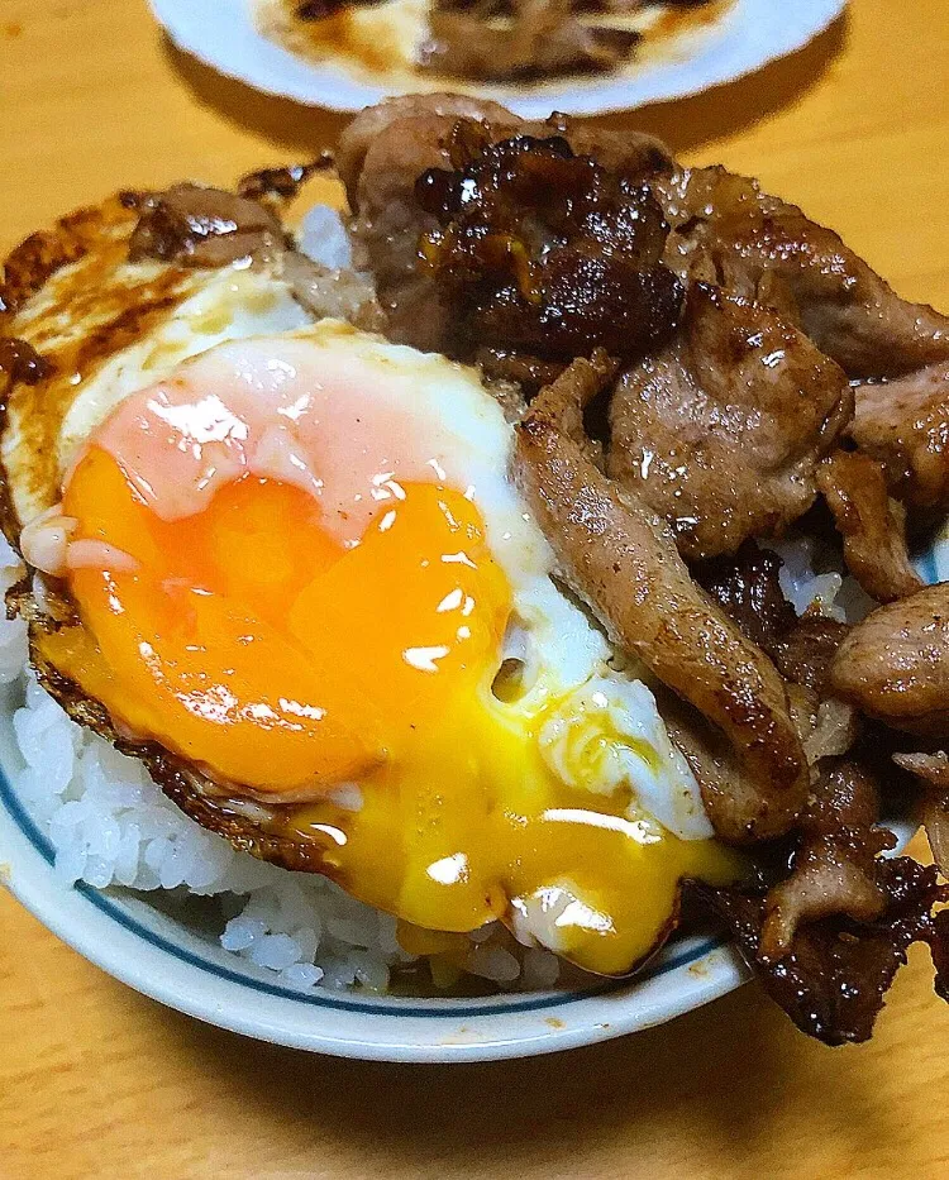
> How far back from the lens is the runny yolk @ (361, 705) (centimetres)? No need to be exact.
19 cm
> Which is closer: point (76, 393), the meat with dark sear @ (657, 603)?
the meat with dark sear @ (657, 603)
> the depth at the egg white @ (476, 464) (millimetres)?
201 mm
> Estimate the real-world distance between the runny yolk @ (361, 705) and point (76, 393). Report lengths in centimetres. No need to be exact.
6 cm
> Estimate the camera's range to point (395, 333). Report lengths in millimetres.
221 mm
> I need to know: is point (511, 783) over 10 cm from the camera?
yes
